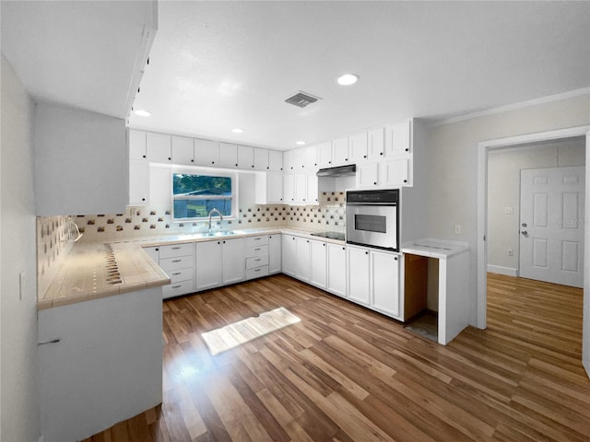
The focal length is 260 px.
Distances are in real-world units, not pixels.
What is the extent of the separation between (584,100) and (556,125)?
0.23 metres

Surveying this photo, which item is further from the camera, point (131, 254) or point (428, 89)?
point (131, 254)

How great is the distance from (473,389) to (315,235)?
8.82 ft

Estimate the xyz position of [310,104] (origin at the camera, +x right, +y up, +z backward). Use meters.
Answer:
(0.15, 1.13, -2.54)

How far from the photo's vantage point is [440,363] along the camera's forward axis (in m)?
2.27

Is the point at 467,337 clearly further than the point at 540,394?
Yes

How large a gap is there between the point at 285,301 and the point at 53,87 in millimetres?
3109

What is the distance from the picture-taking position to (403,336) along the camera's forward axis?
2711 millimetres

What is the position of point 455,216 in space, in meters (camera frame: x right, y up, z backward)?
(1.87, 0.05, -3.05)

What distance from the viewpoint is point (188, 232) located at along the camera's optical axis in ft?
14.2

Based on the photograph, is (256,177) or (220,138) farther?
(256,177)

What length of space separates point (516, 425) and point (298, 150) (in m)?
4.20

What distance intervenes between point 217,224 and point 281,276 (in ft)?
4.89

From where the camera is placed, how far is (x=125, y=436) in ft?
5.13

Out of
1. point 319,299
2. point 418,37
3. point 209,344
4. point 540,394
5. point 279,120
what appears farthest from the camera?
point 319,299

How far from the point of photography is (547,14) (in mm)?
1347

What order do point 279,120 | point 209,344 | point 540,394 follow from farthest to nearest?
point 279,120 → point 209,344 → point 540,394

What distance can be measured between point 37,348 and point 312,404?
5.49ft

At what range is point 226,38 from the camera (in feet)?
5.00

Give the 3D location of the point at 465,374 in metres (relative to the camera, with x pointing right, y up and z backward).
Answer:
(1.38, -1.25, -2.13)

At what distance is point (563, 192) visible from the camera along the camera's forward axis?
4203mm

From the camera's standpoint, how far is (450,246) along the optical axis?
3.05 metres

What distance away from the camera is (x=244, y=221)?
16.4ft
